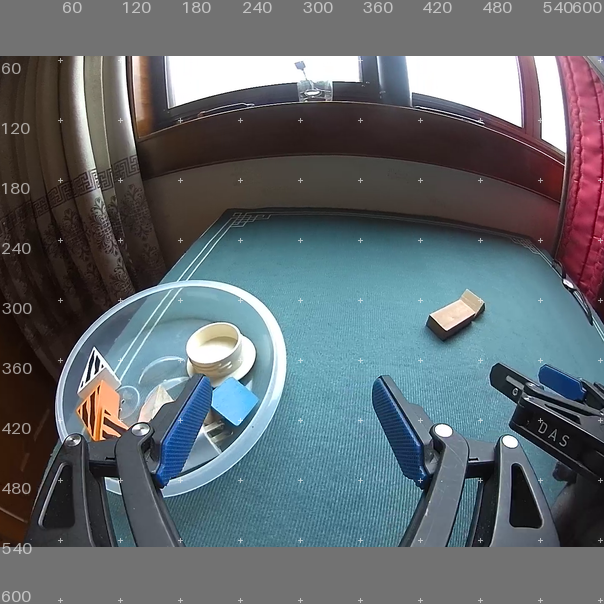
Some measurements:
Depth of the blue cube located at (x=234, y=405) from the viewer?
16.7 cm.
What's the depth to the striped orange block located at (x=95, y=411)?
13.9 cm.
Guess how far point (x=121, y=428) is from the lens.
13.4 cm.
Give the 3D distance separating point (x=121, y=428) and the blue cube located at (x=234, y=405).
9.0 cm.
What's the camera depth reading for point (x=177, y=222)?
57.1 cm.
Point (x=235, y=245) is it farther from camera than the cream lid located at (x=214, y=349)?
Yes.
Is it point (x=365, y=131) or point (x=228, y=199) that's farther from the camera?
Point (x=228, y=199).
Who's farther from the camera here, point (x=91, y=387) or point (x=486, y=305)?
Point (x=486, y=305).
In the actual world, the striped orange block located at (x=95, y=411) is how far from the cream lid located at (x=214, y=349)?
12.1 cm.
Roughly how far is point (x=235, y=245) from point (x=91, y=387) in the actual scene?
30.7 cm.
